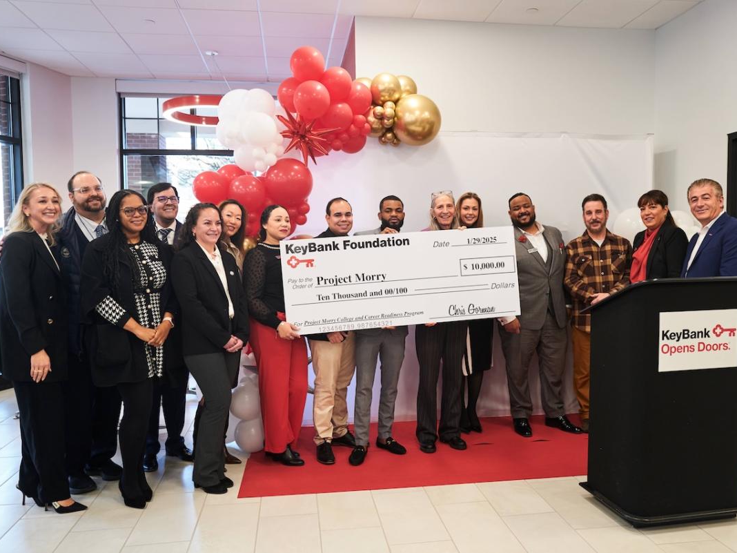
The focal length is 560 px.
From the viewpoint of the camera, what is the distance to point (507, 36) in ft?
16.3

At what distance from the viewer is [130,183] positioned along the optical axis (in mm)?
7768

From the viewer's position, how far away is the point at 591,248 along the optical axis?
4.02 meters

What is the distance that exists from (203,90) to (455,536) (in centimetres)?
680

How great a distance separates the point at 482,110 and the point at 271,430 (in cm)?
323

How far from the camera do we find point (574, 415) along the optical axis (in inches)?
180

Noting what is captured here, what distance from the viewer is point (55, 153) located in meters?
6.98

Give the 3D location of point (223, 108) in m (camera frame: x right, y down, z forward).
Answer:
(-1.03, -1.19, 4.00)

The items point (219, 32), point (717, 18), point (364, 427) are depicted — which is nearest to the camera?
point (364, 427)

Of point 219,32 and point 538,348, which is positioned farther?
point 219,32

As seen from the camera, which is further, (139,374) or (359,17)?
(359,17)

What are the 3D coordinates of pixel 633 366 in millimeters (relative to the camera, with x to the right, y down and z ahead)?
(1229, 417, 2571)

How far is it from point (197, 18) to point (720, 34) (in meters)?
4.47

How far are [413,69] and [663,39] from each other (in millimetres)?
2296

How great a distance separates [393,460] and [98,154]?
19.5 ft

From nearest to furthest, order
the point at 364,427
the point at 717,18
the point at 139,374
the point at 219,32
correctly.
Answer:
the point at 139,374, the point at 364,427, the point at 717,18, the point at 219,32

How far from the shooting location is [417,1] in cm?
450

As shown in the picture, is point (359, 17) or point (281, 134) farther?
point (359, 17)

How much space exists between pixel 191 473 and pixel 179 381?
1.96ft

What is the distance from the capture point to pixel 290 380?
11.6 feet

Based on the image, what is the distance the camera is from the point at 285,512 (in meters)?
2.92

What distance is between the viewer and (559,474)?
3.34m

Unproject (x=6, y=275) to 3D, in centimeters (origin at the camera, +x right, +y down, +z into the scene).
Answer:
(-174, -1, 275)
